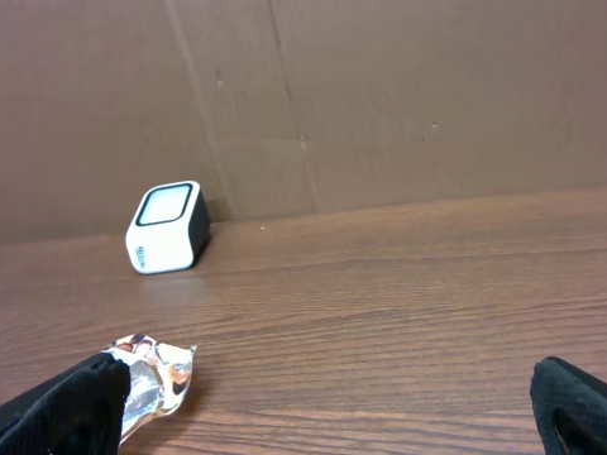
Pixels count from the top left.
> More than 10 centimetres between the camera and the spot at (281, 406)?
Yes.
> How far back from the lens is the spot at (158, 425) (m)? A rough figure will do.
About 0.34 metres.
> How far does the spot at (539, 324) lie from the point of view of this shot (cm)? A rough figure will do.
About 33 centimetres.
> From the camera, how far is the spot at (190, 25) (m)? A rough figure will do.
About 0.57 metres.
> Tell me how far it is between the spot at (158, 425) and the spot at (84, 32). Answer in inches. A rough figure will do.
About 22 inches.
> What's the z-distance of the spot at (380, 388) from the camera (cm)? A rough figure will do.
About 31 centimetres.
